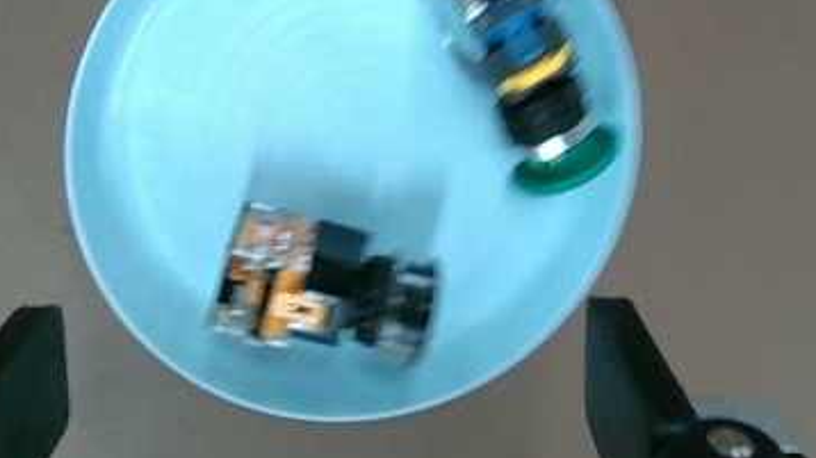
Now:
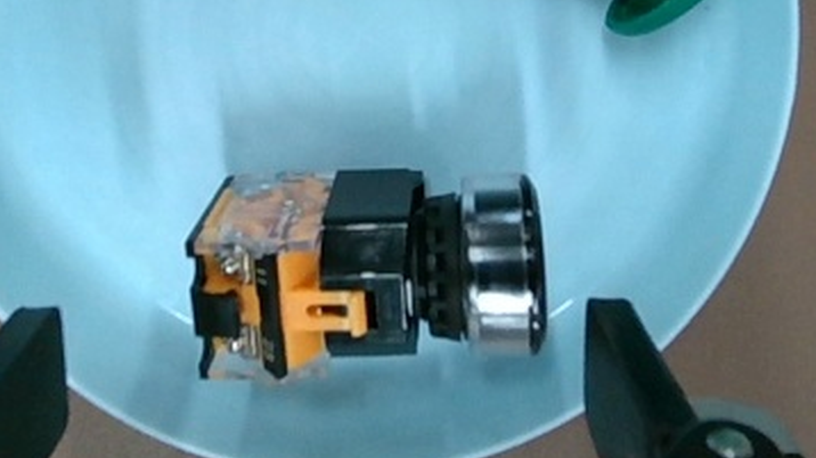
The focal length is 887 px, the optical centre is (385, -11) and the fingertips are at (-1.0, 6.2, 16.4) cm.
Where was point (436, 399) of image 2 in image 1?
[329, 377]
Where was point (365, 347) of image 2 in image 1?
[308, 335]
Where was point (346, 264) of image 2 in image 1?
[318, 283]
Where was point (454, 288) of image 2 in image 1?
[380, 316]
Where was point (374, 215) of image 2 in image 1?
[341, 257]
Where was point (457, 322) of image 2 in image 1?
[374, 336]
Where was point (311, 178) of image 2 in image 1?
[300, 219]
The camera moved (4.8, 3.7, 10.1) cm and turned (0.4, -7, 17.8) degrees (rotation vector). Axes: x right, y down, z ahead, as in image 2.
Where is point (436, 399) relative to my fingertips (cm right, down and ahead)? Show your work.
Match in image 1: (329, 377)
Lens distortion: small
Without the rotation = (329, 377) rotated by (-0.4, 7, -17.8) degrees = (560, 369)
Parallax in x = 560 − 436 = 124 px
Pixels from centre = 560 − 385 = 175 px
Depth = (focal length × move right − pixels from centre × move ahead) ÷ parallax = (887 × 4.8 − 175 × 10.1) ÷ 124 = (4257.6 − 1767.5) ÷ 124 = 2490.1 ÷ 124 = 20.1 cm
Right of the camera = (x − centre x) × depth ÷ focal length = (436 − 385) × 20.1 ÷ 887 = 1.2 cm
Down from the camera = (y − centre y) × depth ÷ focal length = (399 − (-11)) × 20.1 ÷ 887 = 9.3 cm
Offset = (right, down, depth) − fingertips = (1.2, 9.3, 20.1) − (-1.0, 6.2, 16.4) = (2.2, 3.1, 3.7) cm
If I closed now, would that point be between the fingertips? no
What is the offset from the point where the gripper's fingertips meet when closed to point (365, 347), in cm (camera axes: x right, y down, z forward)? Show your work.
Match in image 1: (308, 335)
Lens distortion: small
Without the rotation = (308, 335) rotated by (-0.4, 7, -17.8) degrees = (526, 334)
Parallax in x = 526 − 365 = 161 px
Pixels from centre = 526 − 385 = 141 px
Depth = (focal length × move right − pixels from centre × move ahead) ÷ parallax = (887 × 4.8 − 141 × 10.1) ÷ 161 = (4257.6 − 1424.1) ÷ 161 = 2833.5 ÷ 161 = 17.6 cm
Right of the camera = (x − centre x) × depth ÷ focal length = (365 − 385) × 17.6 ÷ 887 = -0.4 cm
Down from the camera = (y − centre y) × depth ÷ focal length = (347 − (-11)) × 17.6 ÷ 887 = 7.1 cm
Offset = (right, down, depth) − fingertips = (-0.4, 7.1, 17.6) − (-1.0, 6.2, 16.4) = (0.6, 0.9, 1.2) cm
If I closed now, would that point be between the fingertips? maybe
